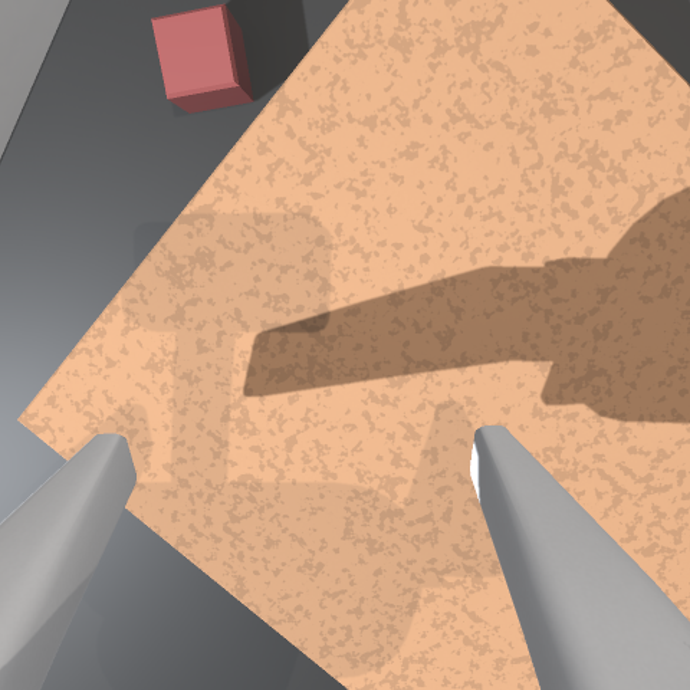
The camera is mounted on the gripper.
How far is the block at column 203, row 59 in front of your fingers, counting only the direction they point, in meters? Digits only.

0.06

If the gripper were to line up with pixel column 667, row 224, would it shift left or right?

right

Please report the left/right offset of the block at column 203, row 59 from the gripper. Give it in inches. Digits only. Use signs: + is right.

-1

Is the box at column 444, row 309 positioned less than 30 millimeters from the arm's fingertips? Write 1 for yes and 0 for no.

0

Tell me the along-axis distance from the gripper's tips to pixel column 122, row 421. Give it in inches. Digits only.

1

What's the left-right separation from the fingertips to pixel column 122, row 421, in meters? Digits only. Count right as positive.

-0.06

